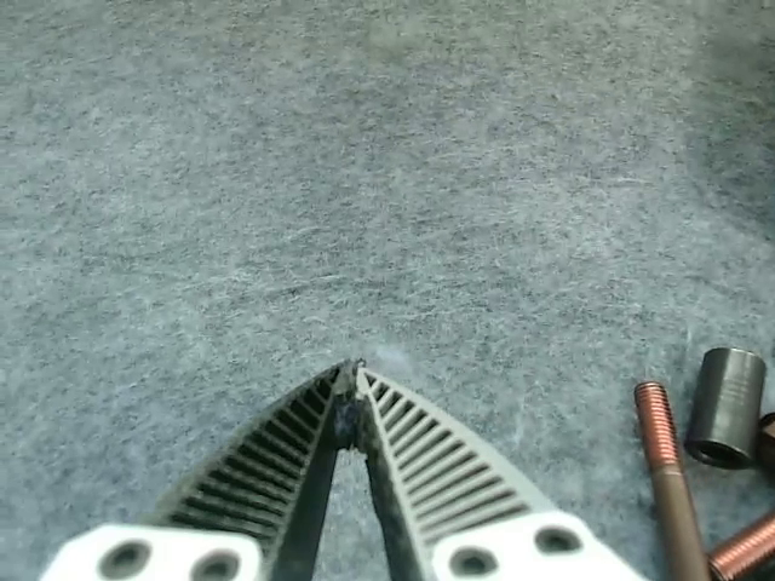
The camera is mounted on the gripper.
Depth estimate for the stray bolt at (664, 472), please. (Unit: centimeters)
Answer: roughly 16.1 centimeters
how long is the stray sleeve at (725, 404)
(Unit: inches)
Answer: roughly 1.5 inches
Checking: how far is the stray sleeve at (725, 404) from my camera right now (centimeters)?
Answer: roughly 16.4 centimeters
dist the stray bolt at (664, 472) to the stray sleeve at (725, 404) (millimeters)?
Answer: roughly 28 millimeters
